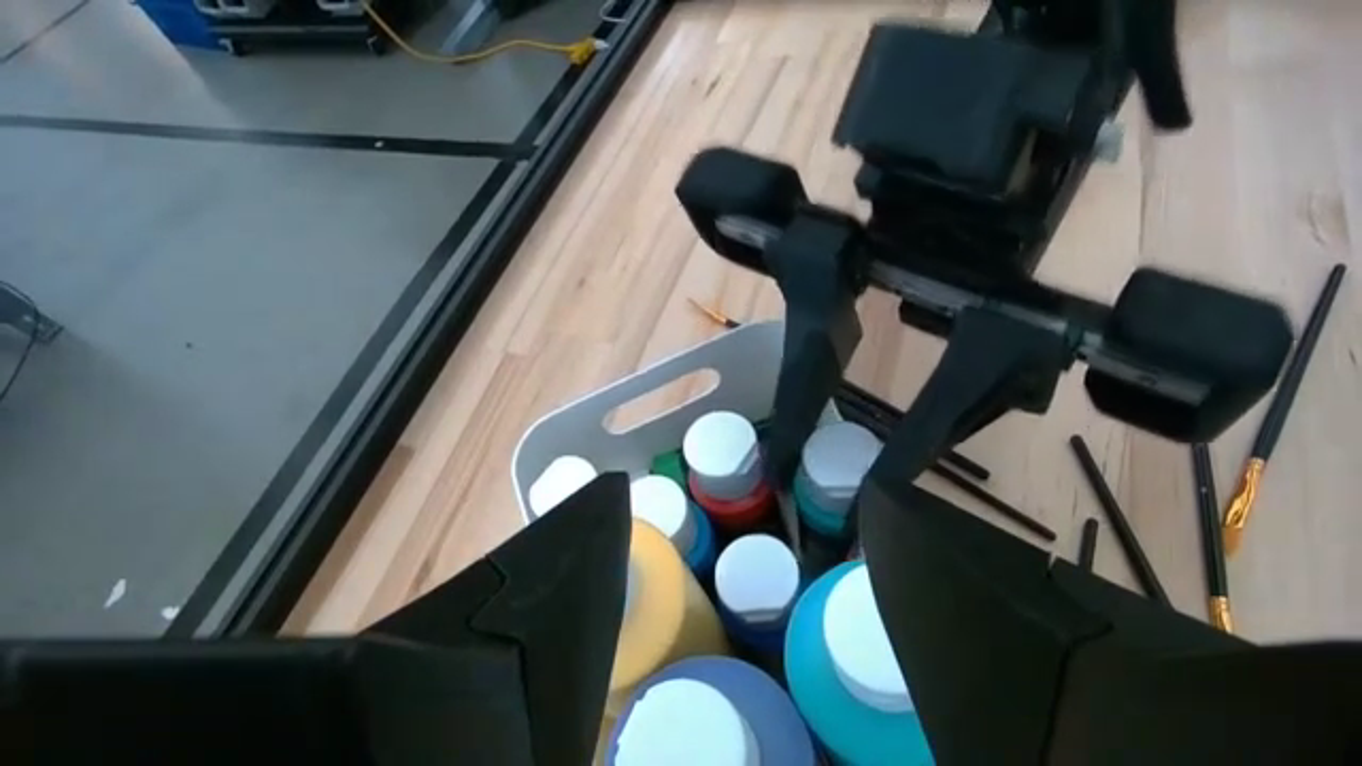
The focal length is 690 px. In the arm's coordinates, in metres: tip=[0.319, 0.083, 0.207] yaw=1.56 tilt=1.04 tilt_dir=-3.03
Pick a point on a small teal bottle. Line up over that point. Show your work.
Small teal bottle: at (848, 688)
Going straight down, the gripper lands at: (797, 657)
Error right in the image ≈ 0.011 m
Error up in the image ≈ -0.012 m
Image right, in the arm's axes = (cos(yaw), sin(yaw)) = (cos(1.56), sin(1.56)) = (0.011, 1.000)
Image up, in the arm's axes = (-sin(yaw), cos(yaw)) = (-1.000, 0.011)
Move = error right * image right + error up * image up = 0.011 * (0.011, 1.000) + (-0.012) * (-1.000, 0.011) = (0.012, 0.011) m
New position = tip + move = (0.319, 0.083) + (0.012, 0.011) = (0.331, 0.094) m
Length of the move = sqrt(0.012^2 + 0.011^2) = 0.016 m
Lined up already (within 0.02 m)? 0.016 < 0.02, so yes
